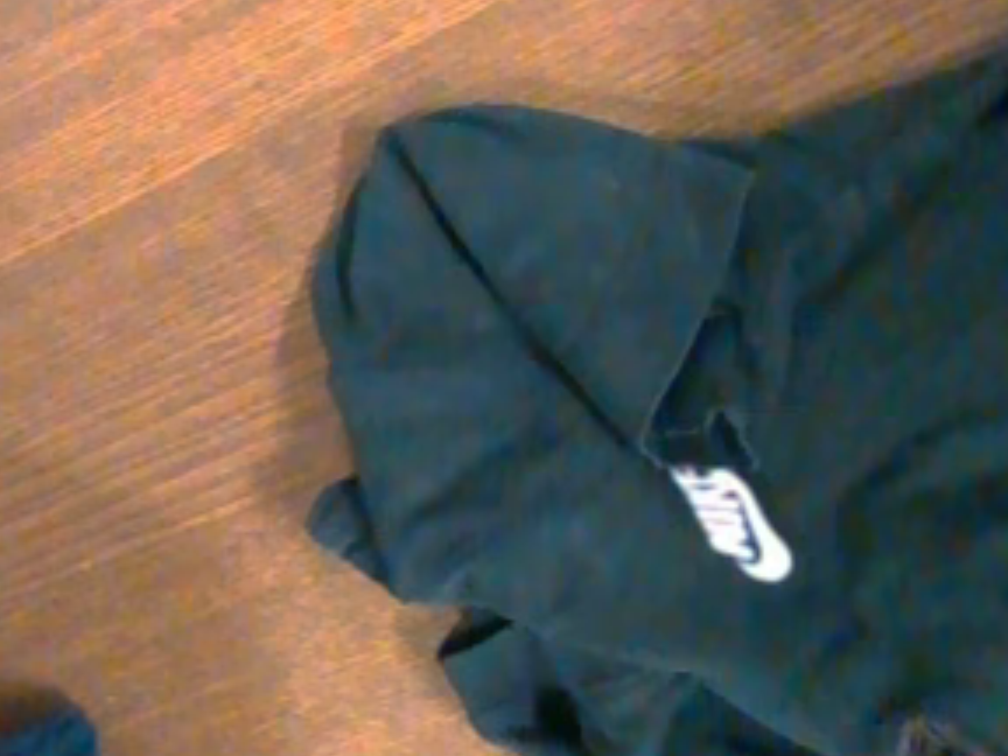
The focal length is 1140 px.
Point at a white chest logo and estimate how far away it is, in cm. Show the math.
Position in the image: (743, 537)
Edge pixels: (697, 469), (773, 582)
Apparent size = √((773 − 697)² + (582 − 469)²) = 136 px
Real size ≈ 3.6 cm
Depth = focal length × real size / apparent size = 1140 × 3.6 / 136 = 30.2 cm
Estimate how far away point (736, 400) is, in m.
0.310
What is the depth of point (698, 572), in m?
0.306
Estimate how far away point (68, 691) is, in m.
0.347
